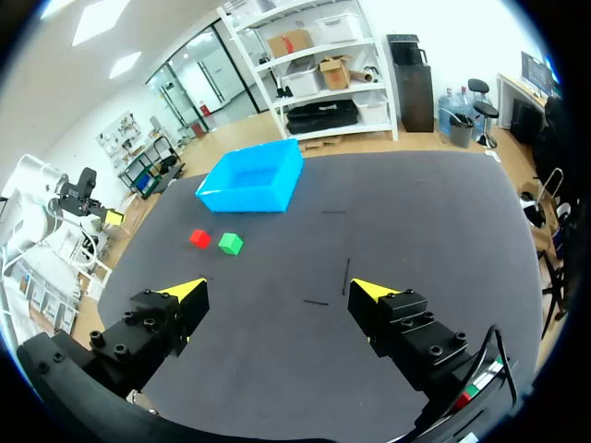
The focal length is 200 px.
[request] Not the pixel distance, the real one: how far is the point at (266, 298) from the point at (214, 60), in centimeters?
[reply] 427.6 centimeters
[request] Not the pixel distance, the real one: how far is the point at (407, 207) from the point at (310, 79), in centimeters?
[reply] 150.3 centimeters
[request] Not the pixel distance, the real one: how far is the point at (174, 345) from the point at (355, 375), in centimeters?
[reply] 21.5 centimeters
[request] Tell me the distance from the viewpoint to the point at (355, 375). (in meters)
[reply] 0.164 meters
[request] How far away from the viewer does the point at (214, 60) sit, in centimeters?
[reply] 277.3 centimeters
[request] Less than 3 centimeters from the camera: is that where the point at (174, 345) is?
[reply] no
